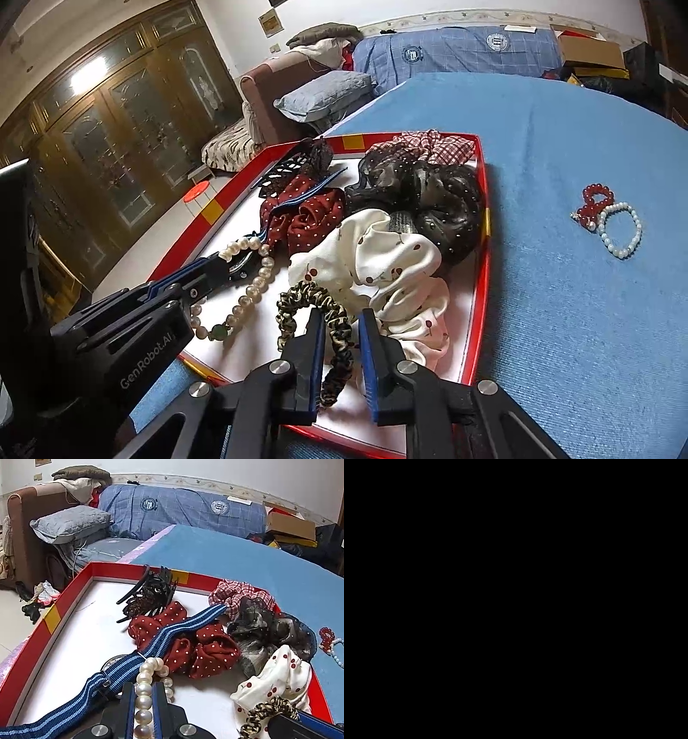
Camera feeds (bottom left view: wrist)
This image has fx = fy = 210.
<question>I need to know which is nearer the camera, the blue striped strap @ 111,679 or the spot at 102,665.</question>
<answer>the blue striped strap @ 111,679</answer>
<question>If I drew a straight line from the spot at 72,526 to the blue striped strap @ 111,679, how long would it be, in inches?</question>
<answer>59.5 in</answer>
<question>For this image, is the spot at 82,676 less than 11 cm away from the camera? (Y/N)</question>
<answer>N</answer>
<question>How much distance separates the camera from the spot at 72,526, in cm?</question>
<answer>136.1 cm</answer>
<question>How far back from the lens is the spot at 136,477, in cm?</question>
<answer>186.7 cm</answer>
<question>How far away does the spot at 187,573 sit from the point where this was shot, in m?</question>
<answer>0.294 m</answer>
